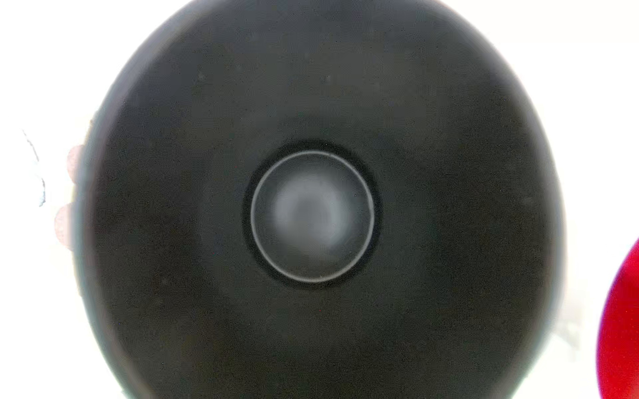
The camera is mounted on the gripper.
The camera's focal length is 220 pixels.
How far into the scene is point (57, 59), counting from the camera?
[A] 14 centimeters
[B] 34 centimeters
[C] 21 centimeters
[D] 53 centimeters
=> [A] 14 centimeters
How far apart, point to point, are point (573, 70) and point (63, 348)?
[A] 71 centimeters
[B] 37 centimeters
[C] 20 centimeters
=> [B] 37 centimeters
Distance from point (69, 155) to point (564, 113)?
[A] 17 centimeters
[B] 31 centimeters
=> [B] 31 centimeters
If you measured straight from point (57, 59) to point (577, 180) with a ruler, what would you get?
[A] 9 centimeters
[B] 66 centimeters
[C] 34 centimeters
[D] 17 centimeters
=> [C] 34 centimeters
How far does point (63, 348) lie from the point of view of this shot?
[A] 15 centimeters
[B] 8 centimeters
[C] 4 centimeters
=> [A] 15 centimeters
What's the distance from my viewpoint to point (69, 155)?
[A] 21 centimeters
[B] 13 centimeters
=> [B] 13 centimeters
